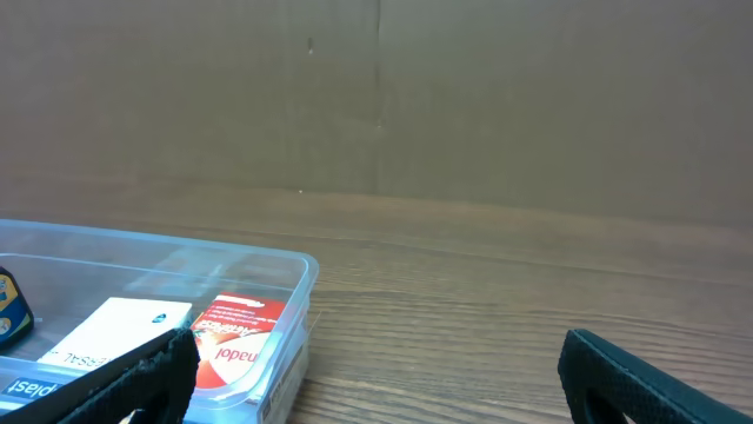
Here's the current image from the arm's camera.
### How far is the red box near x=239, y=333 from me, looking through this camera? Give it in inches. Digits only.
10.3

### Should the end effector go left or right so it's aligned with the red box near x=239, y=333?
left

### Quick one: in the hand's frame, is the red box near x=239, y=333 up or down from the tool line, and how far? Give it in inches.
down by 4.5

